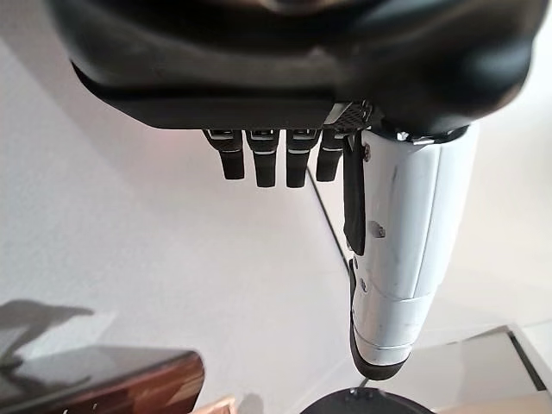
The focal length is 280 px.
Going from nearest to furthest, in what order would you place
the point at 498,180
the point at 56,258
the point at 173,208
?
the point at 56,258, the point at 173,208, the point at 498,180

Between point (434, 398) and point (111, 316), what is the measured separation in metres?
0.819

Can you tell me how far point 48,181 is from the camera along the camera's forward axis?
0.433 m

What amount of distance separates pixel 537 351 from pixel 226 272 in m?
0.885

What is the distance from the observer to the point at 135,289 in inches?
18.48

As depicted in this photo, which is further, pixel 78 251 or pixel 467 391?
pixel 467 391

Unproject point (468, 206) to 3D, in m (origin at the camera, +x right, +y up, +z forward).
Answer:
(0.617, -0.013, 0.931)

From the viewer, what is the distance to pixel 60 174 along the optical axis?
0.450m

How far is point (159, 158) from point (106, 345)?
14.47 inches

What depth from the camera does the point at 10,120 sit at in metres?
0.425

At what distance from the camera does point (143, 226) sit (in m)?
0.525

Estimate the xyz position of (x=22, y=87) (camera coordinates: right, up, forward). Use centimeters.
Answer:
(-42.9, 19.0, 45.6)

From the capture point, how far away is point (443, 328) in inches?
40.08

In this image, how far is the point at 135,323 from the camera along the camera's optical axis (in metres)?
0.448

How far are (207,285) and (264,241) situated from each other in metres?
0.224

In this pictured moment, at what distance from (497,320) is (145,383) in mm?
1118

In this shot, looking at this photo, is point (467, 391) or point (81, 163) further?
point (467, 391)

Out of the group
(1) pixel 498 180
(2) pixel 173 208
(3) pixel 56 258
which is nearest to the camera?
(3) pixel 56 258

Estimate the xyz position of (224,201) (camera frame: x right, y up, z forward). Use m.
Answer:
(-0.150, 0.003, 0.708)

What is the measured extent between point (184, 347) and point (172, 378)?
0.872 ft

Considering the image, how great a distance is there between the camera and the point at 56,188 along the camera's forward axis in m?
0.438

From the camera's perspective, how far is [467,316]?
98.0 cm
